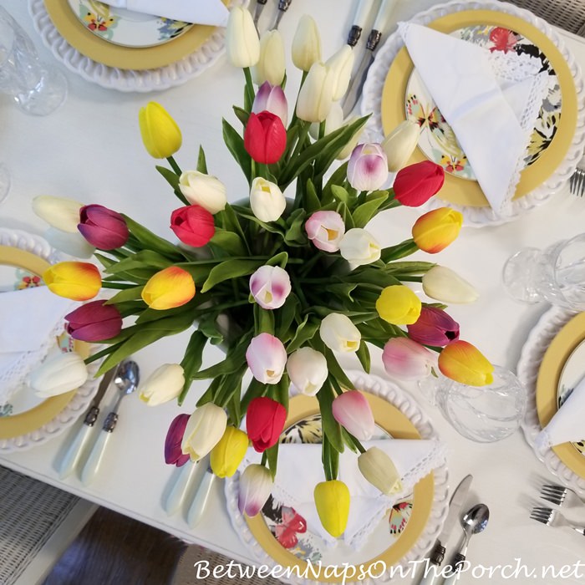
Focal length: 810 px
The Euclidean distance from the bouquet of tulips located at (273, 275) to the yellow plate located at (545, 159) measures 0.519 metres.
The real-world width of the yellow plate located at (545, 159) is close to 0.262 metres.
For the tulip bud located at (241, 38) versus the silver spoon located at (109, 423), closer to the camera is the tulip bud.
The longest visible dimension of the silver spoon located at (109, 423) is 0.180 metres.
